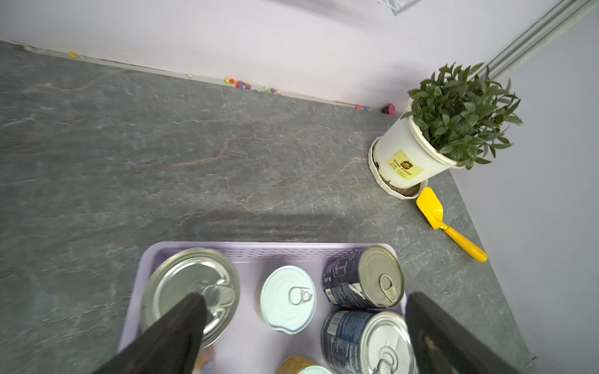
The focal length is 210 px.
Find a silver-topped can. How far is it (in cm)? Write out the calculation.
Location: (182, 278)
Edges: (148, 282), (237, 306)
Size in pixels = √((237 − 148)² + (306 − 282)²) = 92 px
Actual size ≈ 8.5 cm
Depth = focal length × actual size / size in pixels = 210 × 8.5 / 92 = 19.4 cm
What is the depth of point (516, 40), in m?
0.509
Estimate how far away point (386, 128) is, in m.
0.590
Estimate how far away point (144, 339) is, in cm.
6.9
